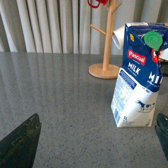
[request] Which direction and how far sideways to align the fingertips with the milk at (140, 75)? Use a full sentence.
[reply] For the fingers to line up with the milk at (140, 75), the hand should shift 90mm to the right.
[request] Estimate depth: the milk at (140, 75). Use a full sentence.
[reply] The camera sees the milk at (140, 75) at a depth of 241mm.
